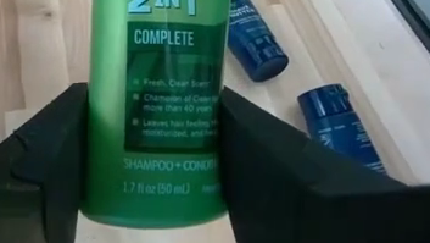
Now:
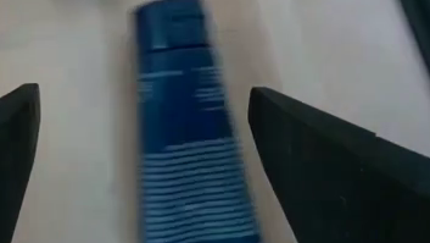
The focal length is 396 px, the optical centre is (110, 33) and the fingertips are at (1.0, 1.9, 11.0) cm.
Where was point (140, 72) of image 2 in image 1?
[318, 129]
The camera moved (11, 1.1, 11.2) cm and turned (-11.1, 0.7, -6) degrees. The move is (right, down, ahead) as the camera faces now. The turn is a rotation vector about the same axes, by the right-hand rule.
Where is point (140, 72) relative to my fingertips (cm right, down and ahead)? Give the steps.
Same point in image 1: (318, 129)
Lens distortion: small
With the camera's turn undone = (318, 129) rotated by (11.1, -0.7, 6) degrees = (299, 70)
Parallax in x = 299 - 140 = 159 px
Pixels from centre = 299 - 110 = 189 px
Depth = (focal length * move right - pixels from centre * move ahead) / parallax = (396 * 11 - 189 * 11.2) / 159 = (4356 - 2116.8) / 159 = 2239.2 / 159 = 14.1 cm
Right of the camera = (x - centre x) * depth / focal length = (140 - 110) * 14.1 / 396 = 1.1 cm
Down from the camera = (y - centre y) * depth / focal length = (72 - 33) * 14.1 / 396 = 1.4 cm
Offset = (right, down, depth) - fingertips = (1.1, 1.4, 14.1) - (1.0, 1.9, 11.0) = (0.1, -0.5, 3.1) cm
Between the fingers? no
